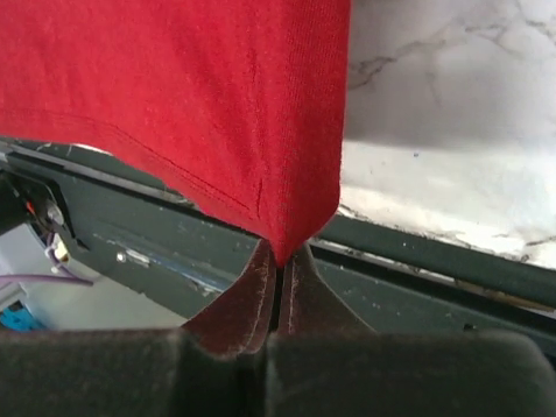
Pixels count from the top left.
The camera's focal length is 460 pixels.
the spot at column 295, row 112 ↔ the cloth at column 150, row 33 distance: 4.9 in
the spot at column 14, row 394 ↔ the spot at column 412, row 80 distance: 6.6 in
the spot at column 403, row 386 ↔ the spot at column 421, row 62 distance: 6.2 in
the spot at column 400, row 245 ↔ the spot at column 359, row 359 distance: 7.9 in
